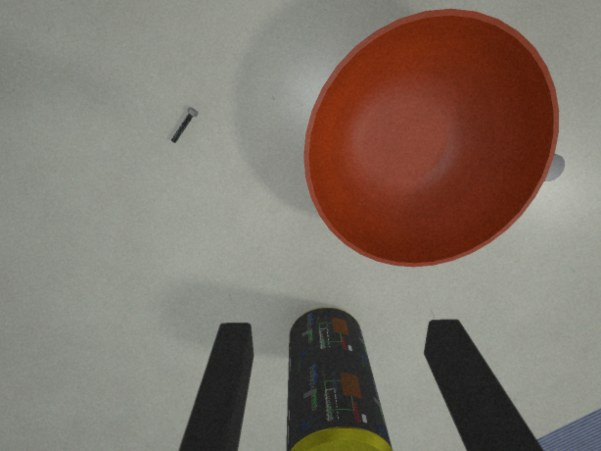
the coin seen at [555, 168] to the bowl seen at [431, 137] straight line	10.1cm
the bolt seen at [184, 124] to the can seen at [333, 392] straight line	20.4cm
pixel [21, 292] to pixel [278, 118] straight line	26.3cm
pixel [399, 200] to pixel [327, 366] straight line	13.1cm
